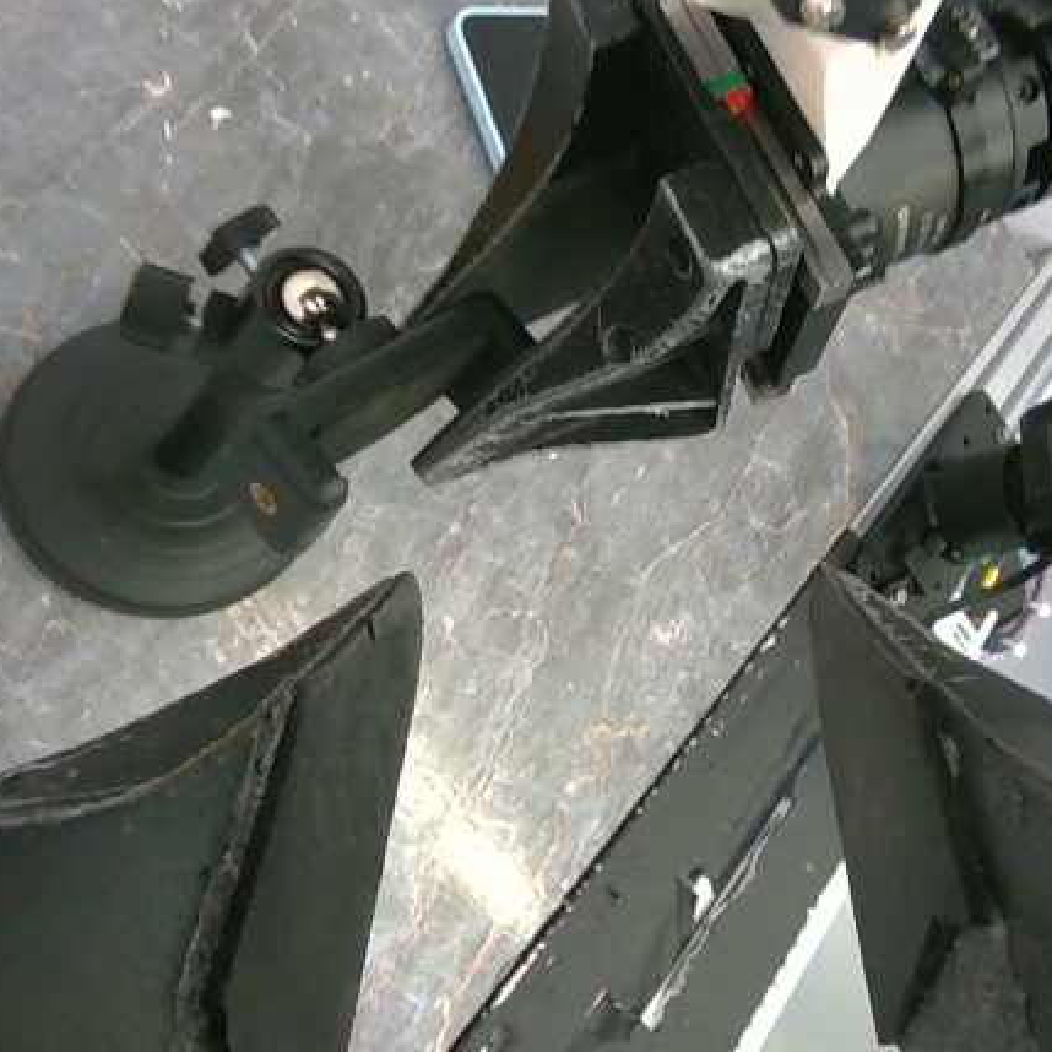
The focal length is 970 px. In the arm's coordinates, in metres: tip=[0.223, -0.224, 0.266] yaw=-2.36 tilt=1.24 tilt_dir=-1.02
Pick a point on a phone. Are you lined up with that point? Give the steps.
Phone: pixel (494, 40)
Going straight down, the gripper lands at: (240, 683)
Error right in the image: about 0.084 m
Error up in the image: about 0.316 m
Image right, in the arm's axes = (cos(yaw), sin(yaw)) = (cos(-2.36), sin(-2.36)) = (-0.710, -0.704)
Image up, in the arm's axes = (-sin(yaw), cos(yaw)) = (0.704, -0.710)
Move = error right * image right + error up * image up = 0.084 * (-0.710, -0.704) + 0.316 * (0.704, -0.710) = (0.163, -0.283) m
New position = tip + move = (0.223, -0.224) + (0.163, -0.283) = (0.386, -0.507) m
Distance to move = sqrt(0.163^2 + (-0.283)^2) = 0.327 m
Lined up (within 0.02 m)? 0.327 >= 0.02, so no
